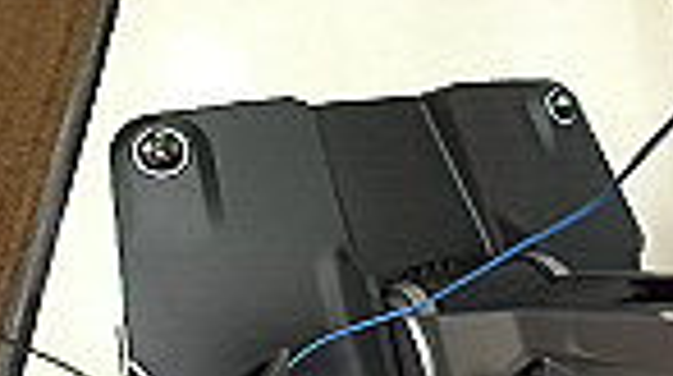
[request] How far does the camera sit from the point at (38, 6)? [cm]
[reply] 70.3 cm.
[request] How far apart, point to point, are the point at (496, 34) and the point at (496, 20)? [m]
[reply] 0.038 m.
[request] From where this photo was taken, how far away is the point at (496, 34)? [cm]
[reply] 99.5 cm.
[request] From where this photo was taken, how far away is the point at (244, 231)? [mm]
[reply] 425 mm.
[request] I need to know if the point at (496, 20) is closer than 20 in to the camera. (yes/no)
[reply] No.
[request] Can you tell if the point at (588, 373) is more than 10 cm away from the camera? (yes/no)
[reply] Yes.
